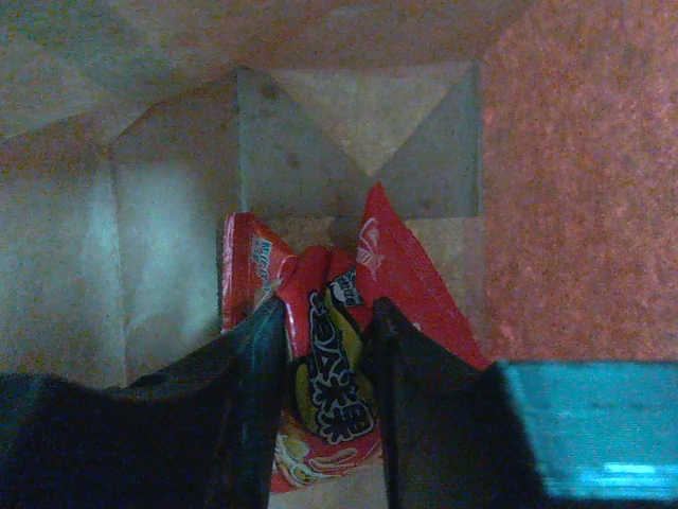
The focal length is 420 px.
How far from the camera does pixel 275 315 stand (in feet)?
0.40

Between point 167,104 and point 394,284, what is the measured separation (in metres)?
0.11

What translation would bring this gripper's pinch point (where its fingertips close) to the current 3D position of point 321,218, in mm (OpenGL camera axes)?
(-8, 31, -30)

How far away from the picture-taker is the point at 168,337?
15.7cm

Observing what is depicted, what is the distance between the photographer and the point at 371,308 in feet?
0.45

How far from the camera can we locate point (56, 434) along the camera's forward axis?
0.115 feet

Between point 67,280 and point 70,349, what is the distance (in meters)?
0.02

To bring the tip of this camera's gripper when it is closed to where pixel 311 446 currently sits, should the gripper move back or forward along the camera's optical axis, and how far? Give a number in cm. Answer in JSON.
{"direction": "back", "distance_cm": 2.5}

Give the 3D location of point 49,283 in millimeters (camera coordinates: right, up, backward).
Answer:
(-91, -10, -125)

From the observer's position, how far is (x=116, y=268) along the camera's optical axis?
14.1 cm

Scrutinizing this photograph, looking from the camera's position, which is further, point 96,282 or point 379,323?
point 96,282

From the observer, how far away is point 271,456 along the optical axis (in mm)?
112

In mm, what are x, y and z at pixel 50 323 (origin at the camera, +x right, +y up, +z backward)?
(-91, -22, -126)

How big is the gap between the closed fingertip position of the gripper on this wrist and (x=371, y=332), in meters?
0.02

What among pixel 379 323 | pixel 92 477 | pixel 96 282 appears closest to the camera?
pixel 92 477

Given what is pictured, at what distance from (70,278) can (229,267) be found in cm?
4.9

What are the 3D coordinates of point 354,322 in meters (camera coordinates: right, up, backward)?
(0.002, -0.023, -0.135)

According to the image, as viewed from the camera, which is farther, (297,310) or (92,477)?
(297,310)

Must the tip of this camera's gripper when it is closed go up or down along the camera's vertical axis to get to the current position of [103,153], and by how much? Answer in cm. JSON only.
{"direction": "up", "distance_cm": 4.9}

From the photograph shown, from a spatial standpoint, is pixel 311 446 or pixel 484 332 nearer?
pixel 311 446

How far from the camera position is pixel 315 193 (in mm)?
179

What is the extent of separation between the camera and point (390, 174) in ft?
0.59

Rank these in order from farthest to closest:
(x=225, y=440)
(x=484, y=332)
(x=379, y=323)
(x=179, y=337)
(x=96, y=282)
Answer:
(x=484, y=332)
(x=179, y=337)
(x=96, y=282)
(x=379, y=323)
(x=225, y=440)

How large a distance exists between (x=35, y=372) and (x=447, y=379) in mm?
123

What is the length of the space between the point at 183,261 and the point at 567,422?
5.97 inches

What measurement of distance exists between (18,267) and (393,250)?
11.5 centimetres

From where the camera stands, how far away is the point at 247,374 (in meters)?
0.09
